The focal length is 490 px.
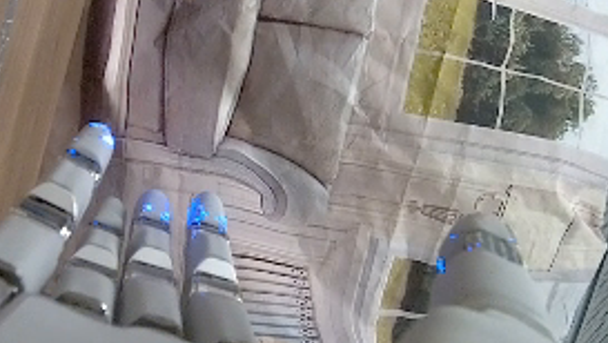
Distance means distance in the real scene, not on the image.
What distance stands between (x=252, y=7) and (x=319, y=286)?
14.73 inches

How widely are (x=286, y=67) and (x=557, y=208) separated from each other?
0.413 meters

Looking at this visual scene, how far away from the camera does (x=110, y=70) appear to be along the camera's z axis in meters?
0.600

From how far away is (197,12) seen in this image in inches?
26.69

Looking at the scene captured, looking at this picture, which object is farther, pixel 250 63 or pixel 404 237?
pixel 404 237

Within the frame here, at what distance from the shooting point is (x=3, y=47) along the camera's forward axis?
36.0 centimetres

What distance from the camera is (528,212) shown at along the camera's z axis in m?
0.751

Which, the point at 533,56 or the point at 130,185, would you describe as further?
the point at 533,56

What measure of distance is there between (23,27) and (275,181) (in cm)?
40.0

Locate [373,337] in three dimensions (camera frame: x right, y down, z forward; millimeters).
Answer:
(97, 232, 763)

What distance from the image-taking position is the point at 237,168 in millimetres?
686

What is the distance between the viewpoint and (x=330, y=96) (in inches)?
27.54

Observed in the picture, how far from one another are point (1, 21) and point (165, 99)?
0.309m

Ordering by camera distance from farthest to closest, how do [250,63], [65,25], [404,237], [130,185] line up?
[404,237]
[250,63]
[130,185]
[65,25]

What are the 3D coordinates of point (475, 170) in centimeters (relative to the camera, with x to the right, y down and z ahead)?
(21.9, 0.2, 72.4)

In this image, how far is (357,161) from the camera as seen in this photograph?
718mm

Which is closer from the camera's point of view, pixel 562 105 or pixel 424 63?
pixel 424 63

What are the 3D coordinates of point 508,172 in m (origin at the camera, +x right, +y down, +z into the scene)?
(0.263, 0.005, 0.731)

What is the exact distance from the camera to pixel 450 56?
710mm

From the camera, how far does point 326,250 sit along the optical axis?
0.741 meters

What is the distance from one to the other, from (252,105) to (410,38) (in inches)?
8.63

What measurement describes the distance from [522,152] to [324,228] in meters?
0.273

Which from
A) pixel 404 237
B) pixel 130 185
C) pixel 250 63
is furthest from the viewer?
pixel 404 237
